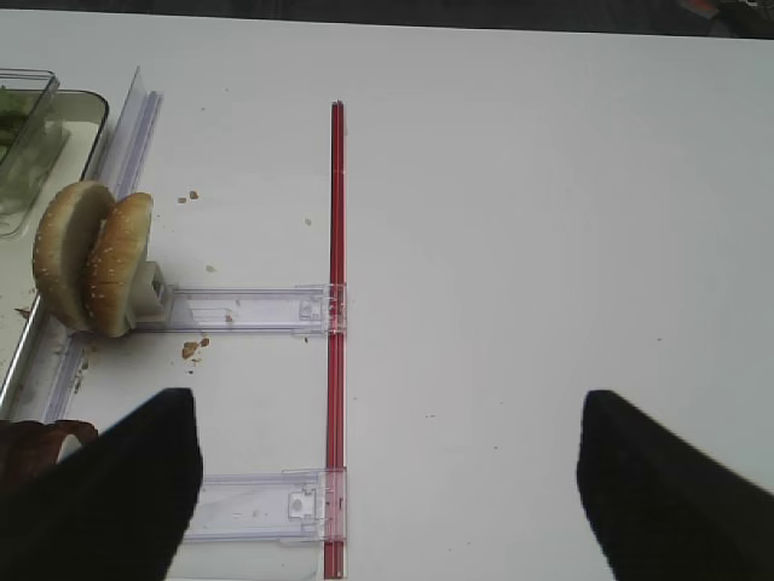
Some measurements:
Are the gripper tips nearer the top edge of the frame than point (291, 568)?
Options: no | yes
yes
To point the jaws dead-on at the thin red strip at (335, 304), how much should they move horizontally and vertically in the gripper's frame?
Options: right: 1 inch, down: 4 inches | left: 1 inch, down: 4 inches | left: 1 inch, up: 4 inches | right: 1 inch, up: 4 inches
left: 1 inch, down: 4 inches
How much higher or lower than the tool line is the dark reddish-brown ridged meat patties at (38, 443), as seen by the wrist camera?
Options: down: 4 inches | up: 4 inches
down: 4 inches
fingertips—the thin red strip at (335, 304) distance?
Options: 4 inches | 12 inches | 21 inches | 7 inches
12 inches
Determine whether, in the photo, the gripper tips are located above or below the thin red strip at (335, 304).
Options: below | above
below
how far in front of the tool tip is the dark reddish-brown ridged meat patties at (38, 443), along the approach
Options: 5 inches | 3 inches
5 inches
